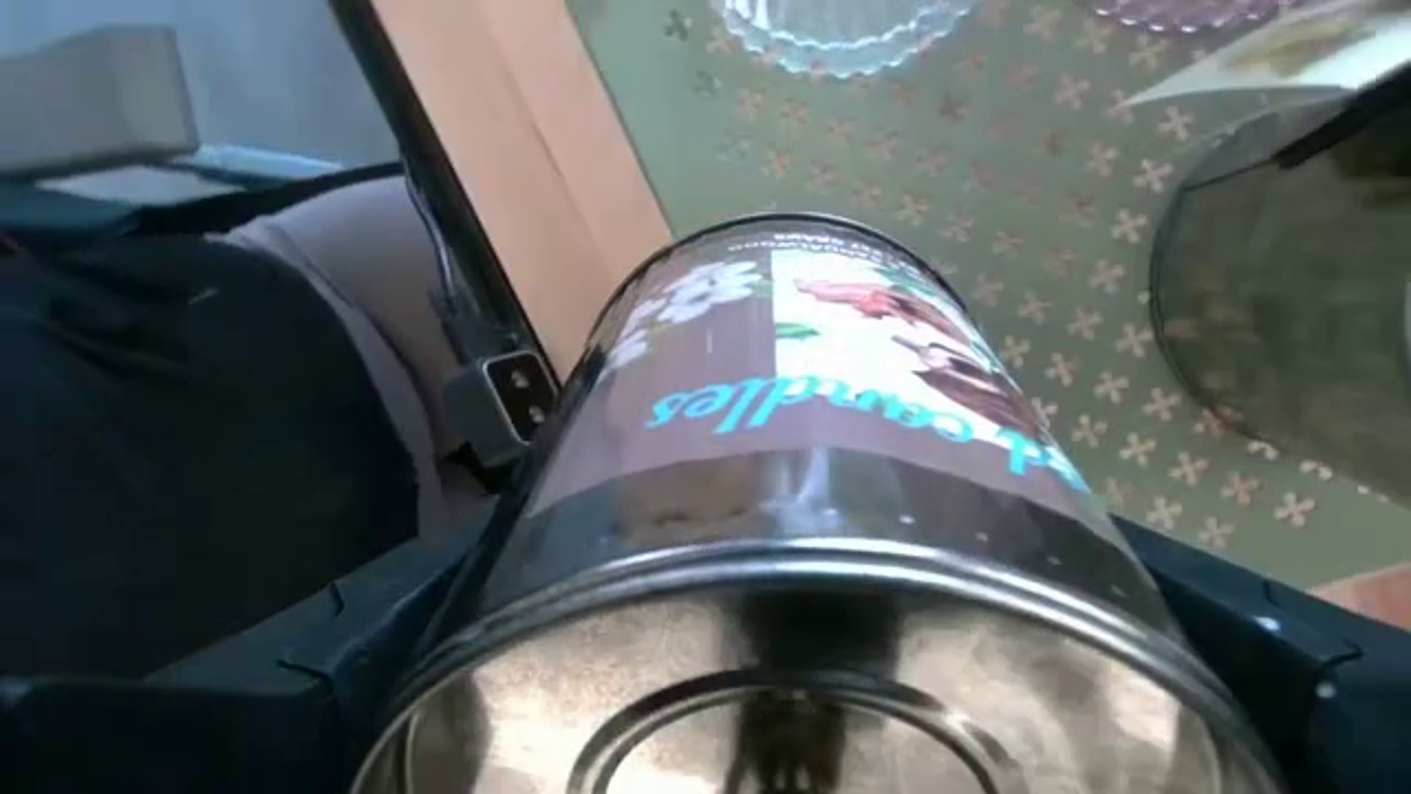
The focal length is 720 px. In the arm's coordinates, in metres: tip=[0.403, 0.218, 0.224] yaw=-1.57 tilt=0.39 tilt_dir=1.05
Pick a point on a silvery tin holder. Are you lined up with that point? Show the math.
Silvery tin holder: pixel (816, 376)
Spot straight below the gripper: (789, 519)
Offset right in the image ≈ 0.010 m
Offset up in the image ≈ 0.026 m
Image right, in the arm's axes = (cos(yaw), sin(yaw)) = (cos(-1.57), sin(-1.57)) = (0.001, -1.000)
Image up, in the arm's axes = (-sin(yaw), cos(yaw)) = (1.000, 0.001)
Move = offset right × image right + offset up × image up = 0.010 × (0.001, -1.000) + 0.026 × (1.000, 0.001) = (0.026, -0.010) m
New position = tip + move = (0.403, 0.218) + (0.026, -0.010) = (0.429, 0.208) m
Distance to move = √(0.026² + (-0.010)²) = 0.028 m
Lined up (within 0.02 m)? 0.028 ≥ 0.02, so no
